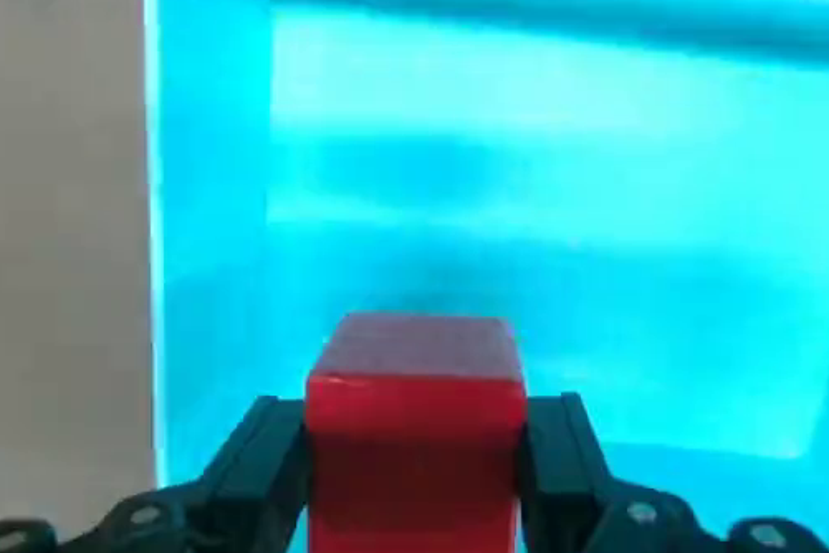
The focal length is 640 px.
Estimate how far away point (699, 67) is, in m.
0.291
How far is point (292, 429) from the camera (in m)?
0.124
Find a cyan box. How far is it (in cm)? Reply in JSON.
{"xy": [207, 143], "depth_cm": 23.7}
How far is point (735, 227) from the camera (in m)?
0.314
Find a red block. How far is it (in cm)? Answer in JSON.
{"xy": [416, 437], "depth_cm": 12.5}
